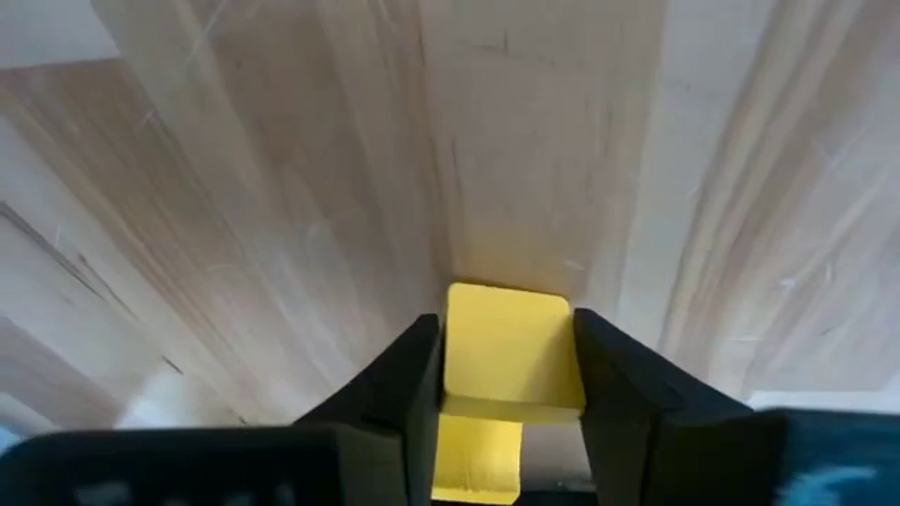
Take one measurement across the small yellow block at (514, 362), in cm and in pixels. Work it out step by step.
True size: about 2.9 cm
Edges: (512, 420), (518, 291)
Size in the image = sqrt((518 - 512)^2 + (420 - 291)^2) = 129 px
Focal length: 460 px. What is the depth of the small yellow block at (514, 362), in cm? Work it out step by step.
Distance = focal length * true size / size in the image = 460 * 2.9 / 129 = 10.3 cm
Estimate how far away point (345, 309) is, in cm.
12.5
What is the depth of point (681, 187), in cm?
9.0
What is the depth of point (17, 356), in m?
0.16
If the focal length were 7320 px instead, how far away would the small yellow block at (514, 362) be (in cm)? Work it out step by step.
Distance = focal length * true size / size in the image = 7320 * 2.9 / 129 = 164.6 cm
